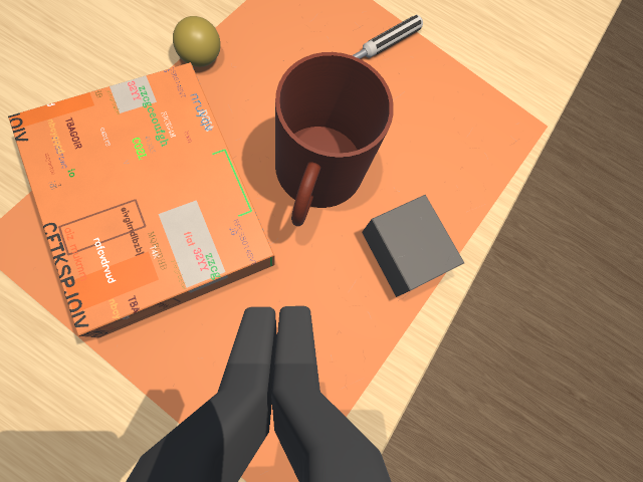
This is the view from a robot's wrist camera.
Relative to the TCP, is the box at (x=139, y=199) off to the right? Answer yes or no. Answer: no
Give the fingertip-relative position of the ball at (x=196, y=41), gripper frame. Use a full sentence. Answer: The displacement from the fingertips to the ball at (x=196, y=41) in the end-effector frame is 90 mm left, 61 mm up and 319 mm forward.
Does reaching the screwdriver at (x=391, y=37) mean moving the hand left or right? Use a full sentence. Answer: Relative to my fingers, the screwdriver at (x=391, y=37) is on my right.
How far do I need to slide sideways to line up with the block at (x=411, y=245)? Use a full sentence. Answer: The lateral offset of the block at (x=411, y=245) from the gripper fingertips is 90 mm right.
